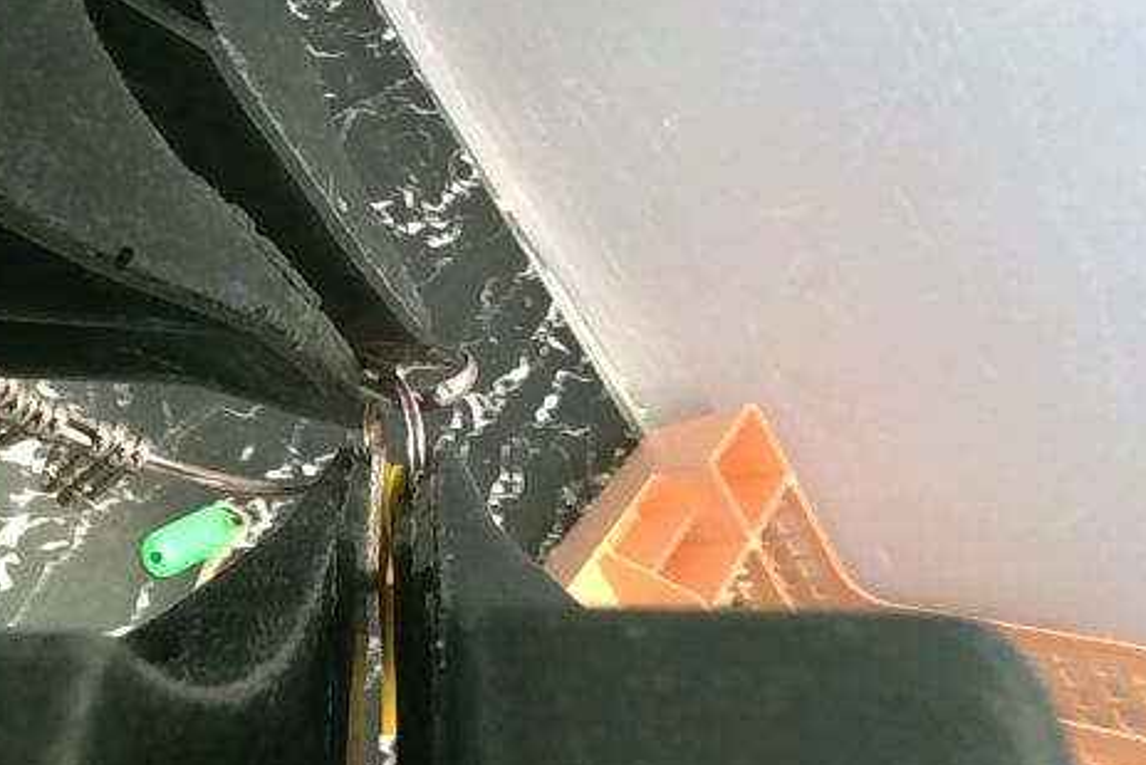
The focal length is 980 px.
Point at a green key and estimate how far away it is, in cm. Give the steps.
Location: (181, 543)
Edge pixels: (144, 564), (239, 516)
Size in pixels = √((239 − 144)² + (564 − 516)²) = 106 px
Real size ≈ 5.3 cm
Distance = focal length × real size ÷ size in pixels = 980 × 5.3 ÷ 106 = 49.0 cm
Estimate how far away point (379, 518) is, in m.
0.123
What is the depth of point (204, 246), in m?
0.103
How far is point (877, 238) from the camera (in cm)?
61.7
